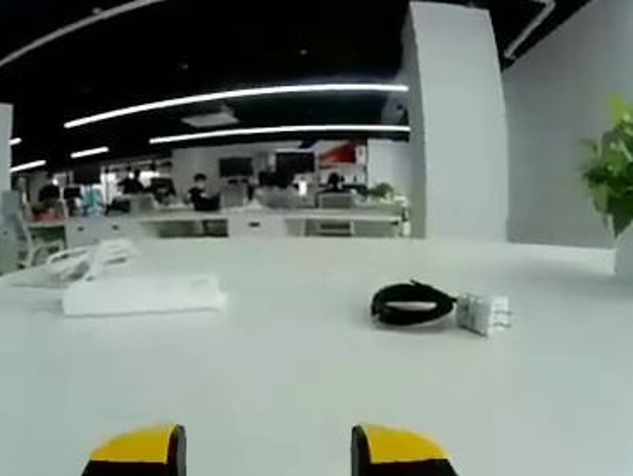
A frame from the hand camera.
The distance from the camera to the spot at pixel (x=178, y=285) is 16.6 in.
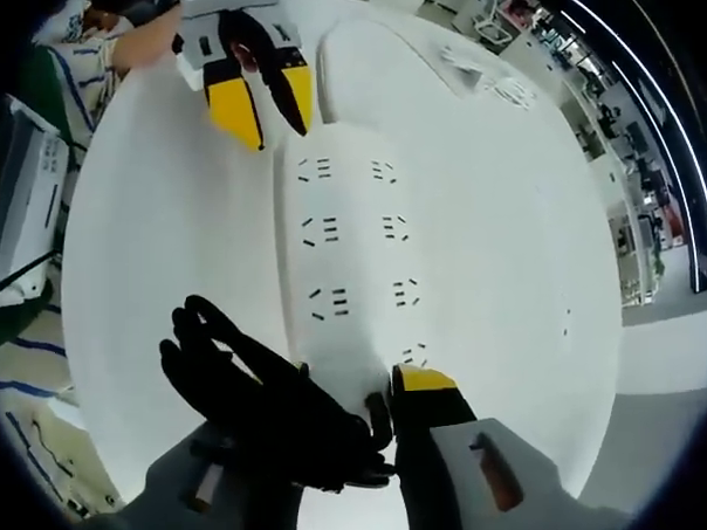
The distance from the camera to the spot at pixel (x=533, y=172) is 12.5 in.
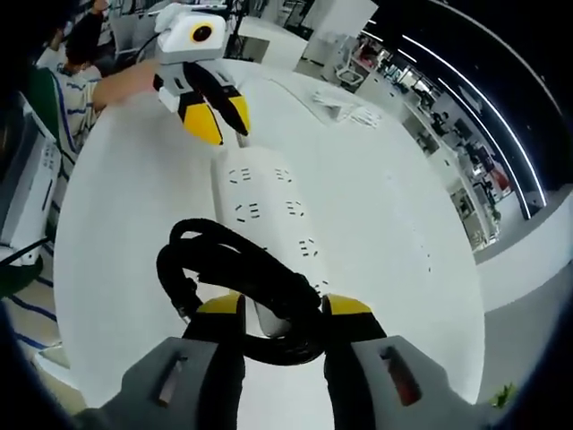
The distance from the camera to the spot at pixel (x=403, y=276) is 12.5 in.
